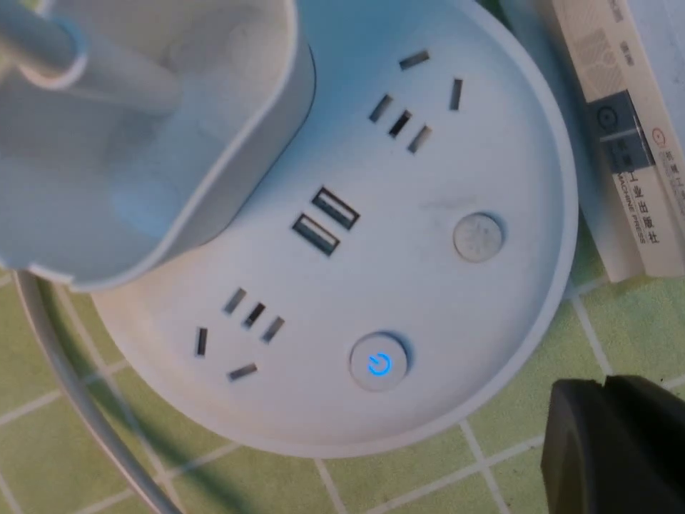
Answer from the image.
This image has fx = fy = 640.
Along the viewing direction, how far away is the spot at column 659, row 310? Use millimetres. 196 millimetres
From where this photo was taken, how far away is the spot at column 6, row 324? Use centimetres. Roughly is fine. 20 centimetres
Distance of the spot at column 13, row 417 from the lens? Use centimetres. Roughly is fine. 21 centimetres
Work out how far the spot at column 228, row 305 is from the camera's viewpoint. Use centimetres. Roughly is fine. 17 centimetres
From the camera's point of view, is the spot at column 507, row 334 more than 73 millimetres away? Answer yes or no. yes
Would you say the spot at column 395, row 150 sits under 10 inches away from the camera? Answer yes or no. yes
